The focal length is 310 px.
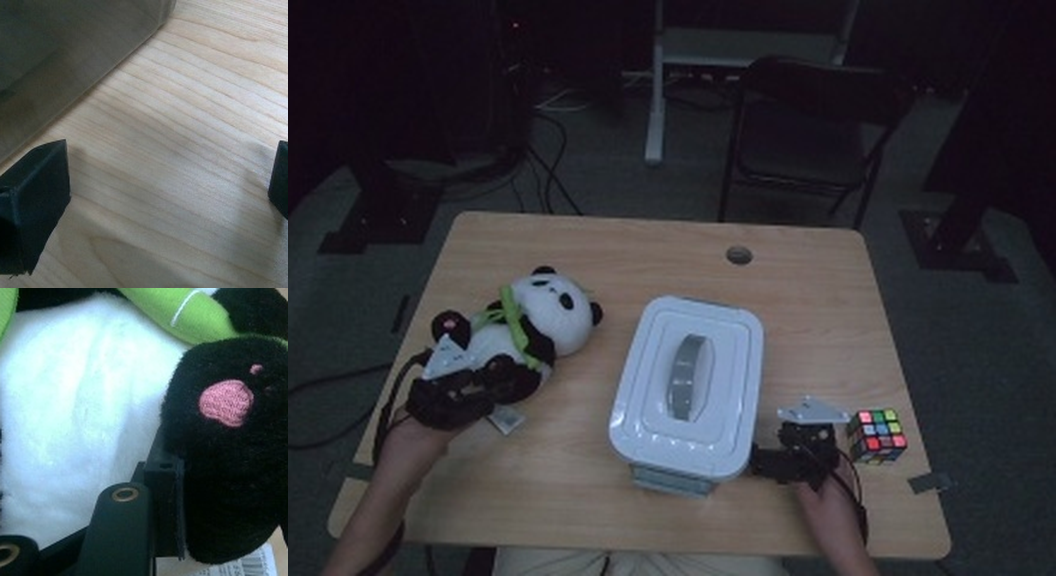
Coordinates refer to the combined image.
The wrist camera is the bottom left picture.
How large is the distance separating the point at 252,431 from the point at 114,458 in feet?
0.168

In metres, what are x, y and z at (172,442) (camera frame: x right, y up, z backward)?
(0.007, -0.003, -0.081)

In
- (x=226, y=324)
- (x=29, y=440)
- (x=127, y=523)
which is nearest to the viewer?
(x=127, y=523)

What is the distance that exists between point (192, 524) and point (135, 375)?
0.057 m

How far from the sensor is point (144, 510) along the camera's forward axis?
0.066 m

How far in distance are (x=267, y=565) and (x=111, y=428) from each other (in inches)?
4.18

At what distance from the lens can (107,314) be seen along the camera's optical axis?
0.456ft

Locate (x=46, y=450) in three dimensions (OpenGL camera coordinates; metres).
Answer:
(-0.036, -0.007, -0.126)

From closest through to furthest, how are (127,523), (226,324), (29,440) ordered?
(127,523) → (226,324) → (29,440)

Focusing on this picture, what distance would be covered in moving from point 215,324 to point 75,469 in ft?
0.231

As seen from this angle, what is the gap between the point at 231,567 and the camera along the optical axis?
15.1 centimetres

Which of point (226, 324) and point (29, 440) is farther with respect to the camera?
point (29, 440)

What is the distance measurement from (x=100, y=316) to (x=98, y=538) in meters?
0.107

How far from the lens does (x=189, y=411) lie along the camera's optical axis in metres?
0.076

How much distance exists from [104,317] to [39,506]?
80 mm

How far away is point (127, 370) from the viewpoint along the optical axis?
11.8 cm

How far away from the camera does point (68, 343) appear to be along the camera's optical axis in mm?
136

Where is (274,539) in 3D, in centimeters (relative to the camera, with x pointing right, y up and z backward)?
(6.8, -5.7, -15.4)

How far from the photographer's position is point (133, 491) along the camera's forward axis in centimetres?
7.4

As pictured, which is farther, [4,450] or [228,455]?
[4,450]

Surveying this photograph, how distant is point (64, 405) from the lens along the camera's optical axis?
0.419 ft

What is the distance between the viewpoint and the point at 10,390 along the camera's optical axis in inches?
5.16
